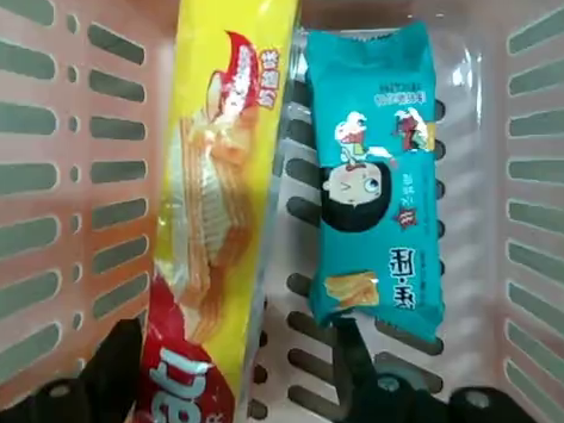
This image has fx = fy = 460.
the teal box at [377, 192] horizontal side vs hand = right
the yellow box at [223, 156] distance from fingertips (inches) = 2.6
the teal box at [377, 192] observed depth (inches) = 7.0
